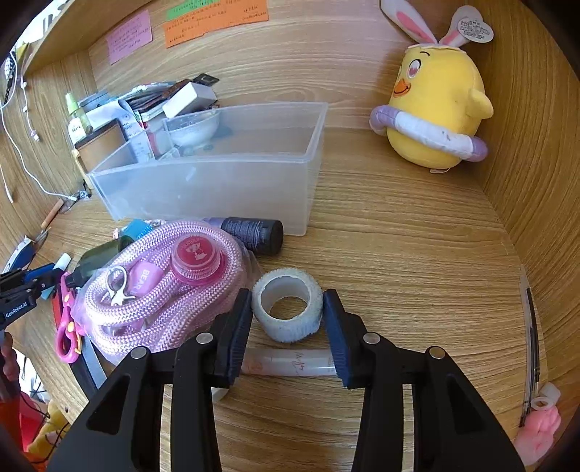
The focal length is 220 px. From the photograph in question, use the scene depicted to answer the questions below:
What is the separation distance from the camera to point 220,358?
0.066 meters

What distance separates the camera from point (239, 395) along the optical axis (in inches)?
4.12

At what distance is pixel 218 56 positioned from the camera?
11.14 inches

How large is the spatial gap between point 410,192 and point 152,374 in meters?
0.262

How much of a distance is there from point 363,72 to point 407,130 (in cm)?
18.1

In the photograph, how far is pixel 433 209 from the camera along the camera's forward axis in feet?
0.636

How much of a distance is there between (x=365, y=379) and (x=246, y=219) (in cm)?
13.4

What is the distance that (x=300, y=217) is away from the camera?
17.0 centimetres

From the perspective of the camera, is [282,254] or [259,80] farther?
[259,80]

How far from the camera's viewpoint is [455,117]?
0.512 feet

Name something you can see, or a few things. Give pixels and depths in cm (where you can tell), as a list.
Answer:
- clear tube (290, 365)
- bagged pink rope (152, 301)
- clear plastic bin (203, 189)
- white fabric tape roll (288, 309): 14.2 cm
- yellow plush chick (435, 105): 16.2 cm

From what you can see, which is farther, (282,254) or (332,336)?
(282,254)

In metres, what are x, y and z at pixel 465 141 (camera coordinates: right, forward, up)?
(0.178, 0.152, 0.099)

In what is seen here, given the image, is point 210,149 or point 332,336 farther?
point 210,149

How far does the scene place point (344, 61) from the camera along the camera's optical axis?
0.864 ft

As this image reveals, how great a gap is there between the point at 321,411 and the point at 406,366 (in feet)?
0.205

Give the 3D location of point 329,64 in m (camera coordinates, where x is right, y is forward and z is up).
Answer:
(0.070, 0.273, 0.283)

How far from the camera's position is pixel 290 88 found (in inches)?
12.47
